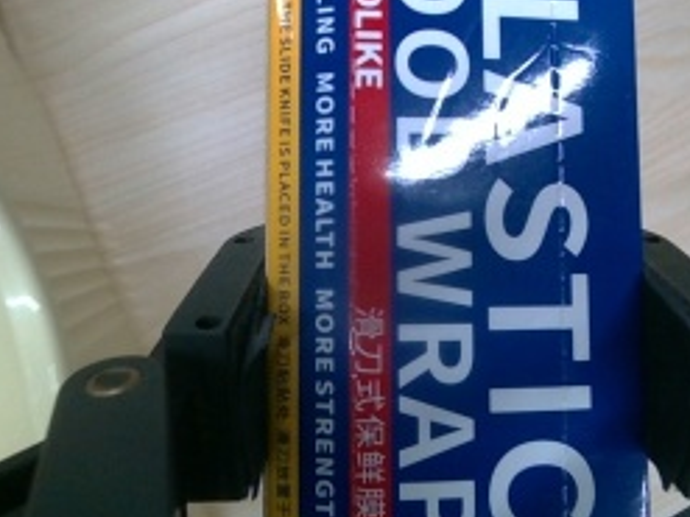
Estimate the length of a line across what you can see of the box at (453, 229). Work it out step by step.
Real size ≈ 5.3 cm
Endpoints: (269, 229), (638, 229)
Apparent size = 638 − 269 = 369 px
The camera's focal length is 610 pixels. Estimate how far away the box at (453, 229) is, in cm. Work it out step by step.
Distance = focal length × real size ÷ apparent size = 610 × 5.3 ÷ 369 = 8.8 cm
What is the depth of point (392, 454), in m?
0.082
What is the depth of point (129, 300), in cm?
30.1
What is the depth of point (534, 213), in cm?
8.7
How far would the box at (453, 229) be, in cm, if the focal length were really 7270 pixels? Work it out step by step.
Distance = focal length × real size ÷ apparent size = 7270 × 5.3 ÷ 369 = 104.4 cm
